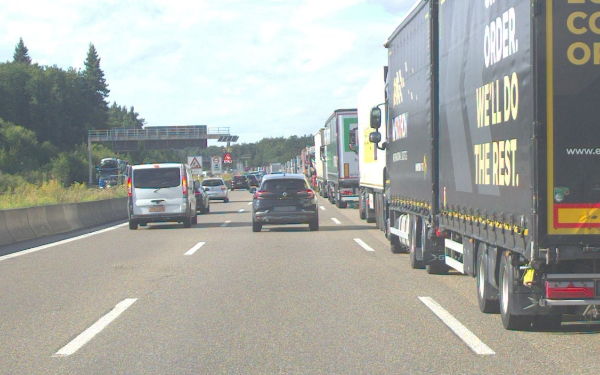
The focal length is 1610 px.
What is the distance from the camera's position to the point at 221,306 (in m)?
18.5

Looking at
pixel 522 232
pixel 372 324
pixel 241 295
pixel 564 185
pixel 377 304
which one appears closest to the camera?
pixel 564 185

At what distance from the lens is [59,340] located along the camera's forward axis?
15.0 metres

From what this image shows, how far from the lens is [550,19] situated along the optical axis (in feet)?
42.3

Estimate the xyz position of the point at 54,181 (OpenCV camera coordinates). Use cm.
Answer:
(-843, -22, 5549)

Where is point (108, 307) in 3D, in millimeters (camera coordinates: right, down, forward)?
(-2214, 1377, 18588)

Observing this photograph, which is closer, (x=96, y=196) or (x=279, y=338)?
(x=279, y=338)

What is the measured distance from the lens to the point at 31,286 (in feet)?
72.9

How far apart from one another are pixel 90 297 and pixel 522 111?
7597 millimetres

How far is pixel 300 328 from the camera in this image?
52.4 feet

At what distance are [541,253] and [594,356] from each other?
1105 mm

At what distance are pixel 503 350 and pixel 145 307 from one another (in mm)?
5825

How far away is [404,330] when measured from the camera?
50.9ft

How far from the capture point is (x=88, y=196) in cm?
5508

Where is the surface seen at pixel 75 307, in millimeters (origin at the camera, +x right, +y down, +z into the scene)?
(-2593, 1380, 18622)

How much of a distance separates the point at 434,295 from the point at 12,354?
7.21 m

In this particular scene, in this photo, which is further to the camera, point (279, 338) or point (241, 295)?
point (241, 295)

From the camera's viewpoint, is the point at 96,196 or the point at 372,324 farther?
the point at 96,196

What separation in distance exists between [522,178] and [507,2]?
6.28 feet

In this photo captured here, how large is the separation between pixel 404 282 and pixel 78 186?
32.0m

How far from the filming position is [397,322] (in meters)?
16.5

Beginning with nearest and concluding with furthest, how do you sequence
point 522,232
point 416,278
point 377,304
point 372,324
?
point 522,232
point 372,324
point 377,304
point 416,278

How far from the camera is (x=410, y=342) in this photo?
14656 mm
